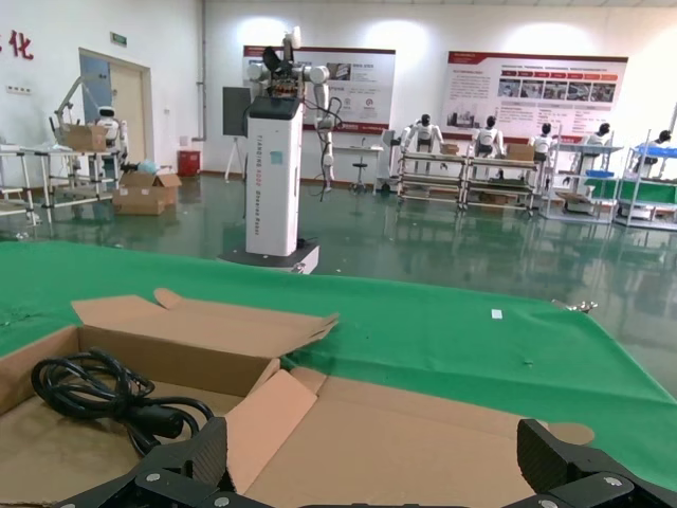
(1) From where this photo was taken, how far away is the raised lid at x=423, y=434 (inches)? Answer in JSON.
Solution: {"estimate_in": 15.6}
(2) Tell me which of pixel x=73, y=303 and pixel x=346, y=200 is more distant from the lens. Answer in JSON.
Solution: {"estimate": "pixel x=346, y=200"}
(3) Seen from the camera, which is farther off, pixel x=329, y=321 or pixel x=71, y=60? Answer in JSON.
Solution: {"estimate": "pixel x=71, y=60"}
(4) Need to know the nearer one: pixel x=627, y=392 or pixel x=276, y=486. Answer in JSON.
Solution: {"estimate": "pixel x=276, y=486"}
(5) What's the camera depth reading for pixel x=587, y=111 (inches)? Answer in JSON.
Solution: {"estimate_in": 234.9}
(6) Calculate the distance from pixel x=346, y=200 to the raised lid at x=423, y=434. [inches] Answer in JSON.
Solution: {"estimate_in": 226.2}
